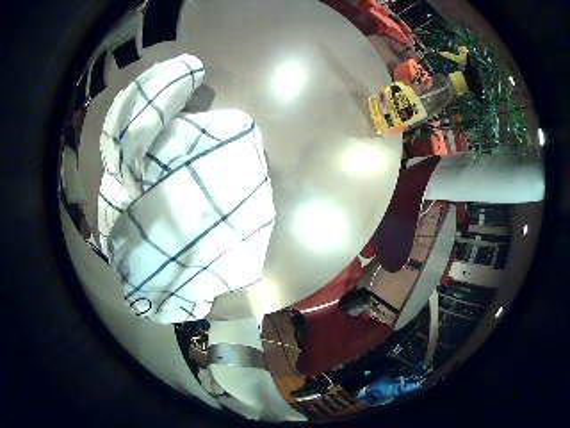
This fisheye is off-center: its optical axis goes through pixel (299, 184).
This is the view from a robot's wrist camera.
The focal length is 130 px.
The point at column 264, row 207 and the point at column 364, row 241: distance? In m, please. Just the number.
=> 0.203
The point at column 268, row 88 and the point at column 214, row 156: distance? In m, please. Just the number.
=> 0.159
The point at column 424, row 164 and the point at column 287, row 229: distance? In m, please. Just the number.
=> 0.604
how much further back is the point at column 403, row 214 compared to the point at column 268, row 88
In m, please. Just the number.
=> 0.186
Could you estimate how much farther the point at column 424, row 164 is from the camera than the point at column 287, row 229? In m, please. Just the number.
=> 0.253
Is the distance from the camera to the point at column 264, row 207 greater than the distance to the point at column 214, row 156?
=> Yes
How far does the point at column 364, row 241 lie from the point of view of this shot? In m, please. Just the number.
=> 0.232
